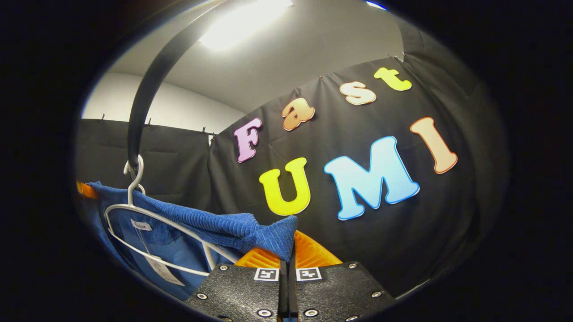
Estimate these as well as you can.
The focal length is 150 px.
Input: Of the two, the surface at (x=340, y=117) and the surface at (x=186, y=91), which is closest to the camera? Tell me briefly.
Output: Looks like the surface at (x=340, y=117).
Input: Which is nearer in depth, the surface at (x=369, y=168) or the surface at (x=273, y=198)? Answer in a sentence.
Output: The surface at (x=369, y=168) is closer.
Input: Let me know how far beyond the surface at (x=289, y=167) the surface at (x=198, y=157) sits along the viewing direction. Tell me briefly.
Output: By about 30.2 cm.
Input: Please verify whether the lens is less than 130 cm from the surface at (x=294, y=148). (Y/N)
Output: Y
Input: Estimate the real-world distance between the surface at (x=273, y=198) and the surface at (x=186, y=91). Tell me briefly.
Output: Straight line: 251.3 cm.
